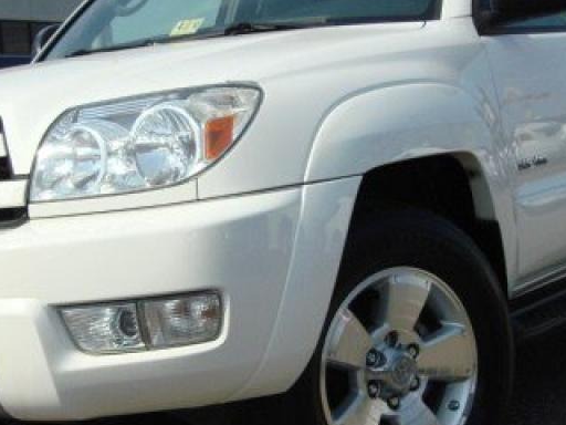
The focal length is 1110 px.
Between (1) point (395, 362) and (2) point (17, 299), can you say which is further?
(1) point (395, 362)

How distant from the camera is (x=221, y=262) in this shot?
2.42 m

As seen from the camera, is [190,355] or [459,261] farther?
[459,261]

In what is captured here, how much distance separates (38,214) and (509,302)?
1.68 meters

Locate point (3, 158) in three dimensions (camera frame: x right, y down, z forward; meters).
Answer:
(-0.65, -0.13, 2.58)

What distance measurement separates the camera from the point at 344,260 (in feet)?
8.96

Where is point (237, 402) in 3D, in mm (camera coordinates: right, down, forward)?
(-109, 450, 2628)

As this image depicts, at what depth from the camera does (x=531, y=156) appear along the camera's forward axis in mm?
3495

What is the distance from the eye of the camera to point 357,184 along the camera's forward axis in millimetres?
2727

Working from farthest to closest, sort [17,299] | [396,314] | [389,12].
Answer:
[389,12] > [396,314] > [17,299]

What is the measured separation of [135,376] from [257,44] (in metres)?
1.04

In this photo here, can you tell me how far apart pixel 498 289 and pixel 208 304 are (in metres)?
1.00

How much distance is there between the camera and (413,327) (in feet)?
9.74

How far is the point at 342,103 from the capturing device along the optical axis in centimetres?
276

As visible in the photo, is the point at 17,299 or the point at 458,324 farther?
the point at 458,324

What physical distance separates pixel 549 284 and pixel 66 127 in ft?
6.36

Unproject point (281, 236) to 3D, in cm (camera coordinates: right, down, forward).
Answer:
(0, 5, 252)

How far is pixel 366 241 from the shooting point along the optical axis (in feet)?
9.13

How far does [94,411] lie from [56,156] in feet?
1.92

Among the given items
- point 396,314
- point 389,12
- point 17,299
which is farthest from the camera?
point 389,12

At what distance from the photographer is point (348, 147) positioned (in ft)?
8.92

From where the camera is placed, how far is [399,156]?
2883 millimetres

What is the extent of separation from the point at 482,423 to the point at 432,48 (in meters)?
1.05
